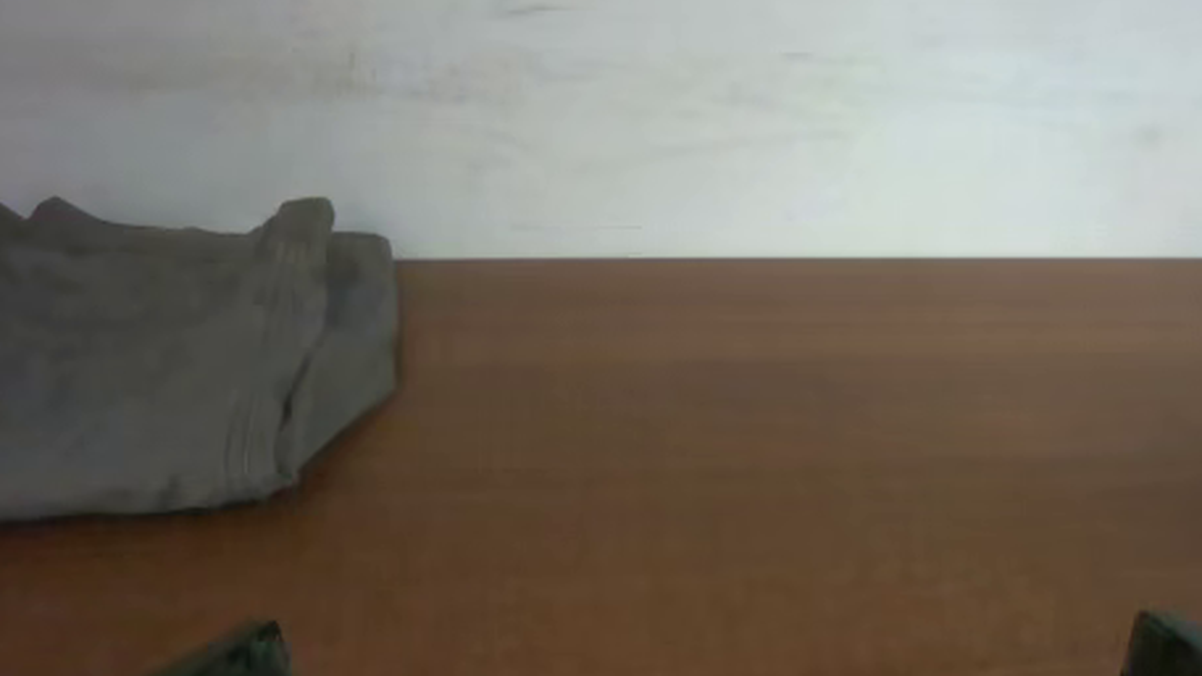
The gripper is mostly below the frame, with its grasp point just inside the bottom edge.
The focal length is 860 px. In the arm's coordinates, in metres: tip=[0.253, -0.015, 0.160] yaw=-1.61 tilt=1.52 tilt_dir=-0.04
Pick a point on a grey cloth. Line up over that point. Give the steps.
Grey cloth: pixel (124, 369)
Going straight down, the gripper lands: below the picture
Gap right in the picture ≈ -0.284 m
Gap up in the picture ≈ 0.292 m
Picture right, in the arm's axes = (cos(yaw), sin(yaw)) = (cos(-1.61), sin(-1.61)) = (-0.039, -0.999)
Picture up, in the arm's axes = (-sin(yaw), cos(yaw)) = (0.999, -0.039)
Move = gap right * picture right + gap up * picture up = -0.284 * (-0.039, -0.999) + 0.292 * (0.999, -0.039) = (0.303, 0.272) m
Goal = tip + move = (0.253, -0.015) + (0.303, 0.272) = (0.556, 0.257) m
Length of the move = sqrt(0.303^2 + 0.272^2) = 0.407 m
Lined up to begin with (within 0.02 m)? 0.407 >= 0.02, so no
